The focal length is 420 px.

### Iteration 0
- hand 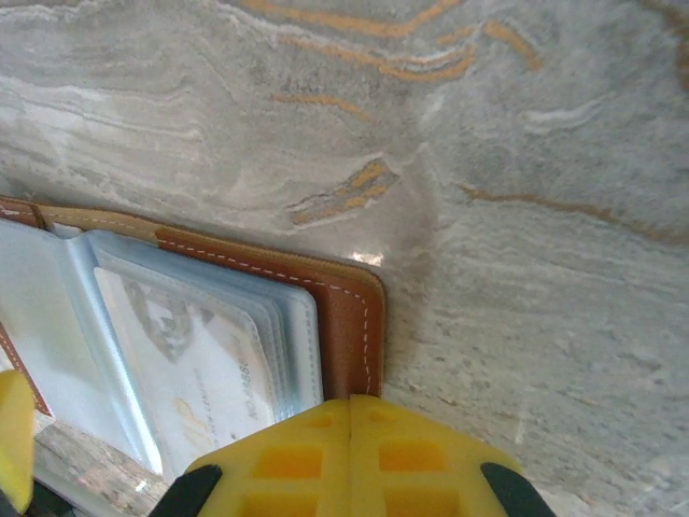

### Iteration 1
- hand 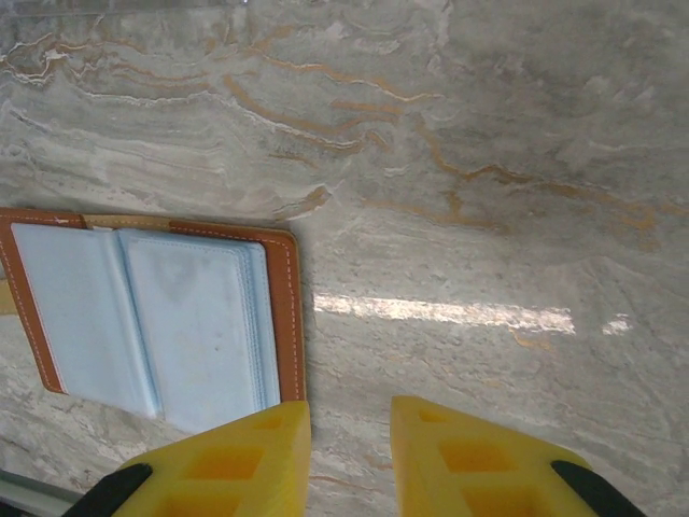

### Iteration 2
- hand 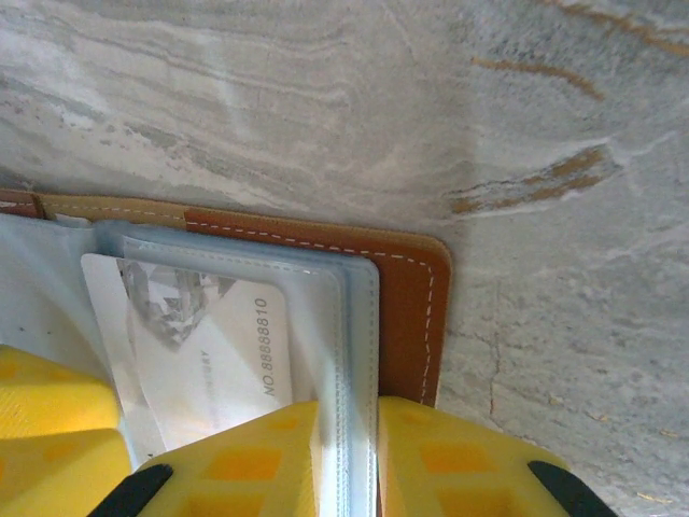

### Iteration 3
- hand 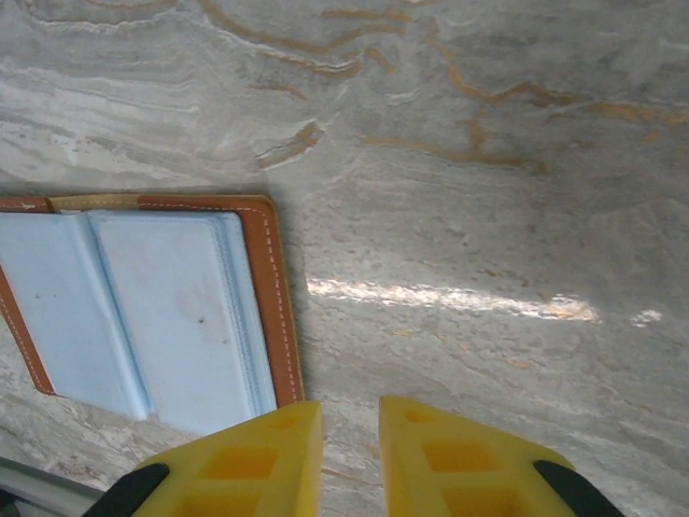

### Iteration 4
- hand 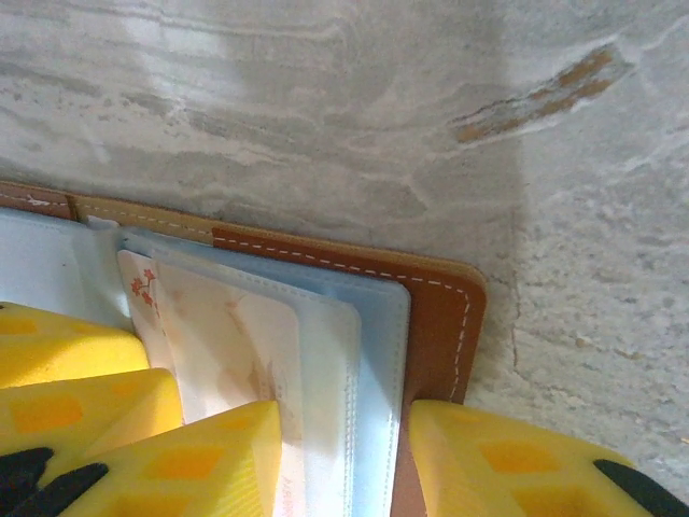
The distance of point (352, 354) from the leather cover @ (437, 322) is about 1.8 cm.
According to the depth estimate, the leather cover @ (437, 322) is 7.9 cm from the camera.
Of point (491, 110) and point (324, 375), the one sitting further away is point (324, 375).
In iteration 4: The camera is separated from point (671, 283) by 6.5 cm.
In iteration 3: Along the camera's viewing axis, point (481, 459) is 7.0 cm out.
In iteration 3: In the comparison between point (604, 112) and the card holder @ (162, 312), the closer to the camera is point (604, 112).
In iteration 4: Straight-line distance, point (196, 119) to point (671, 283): 9.0 cm.
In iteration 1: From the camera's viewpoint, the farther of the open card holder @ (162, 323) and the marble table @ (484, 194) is the open card holder.
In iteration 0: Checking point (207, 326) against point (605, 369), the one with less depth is point (605, 369).
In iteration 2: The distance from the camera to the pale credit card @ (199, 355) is 9.8 cm.
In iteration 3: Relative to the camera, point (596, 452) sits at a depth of 12.5 cm.
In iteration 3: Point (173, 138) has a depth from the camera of 13.7 cm.
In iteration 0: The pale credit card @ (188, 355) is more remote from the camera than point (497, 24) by 5.1 cm.
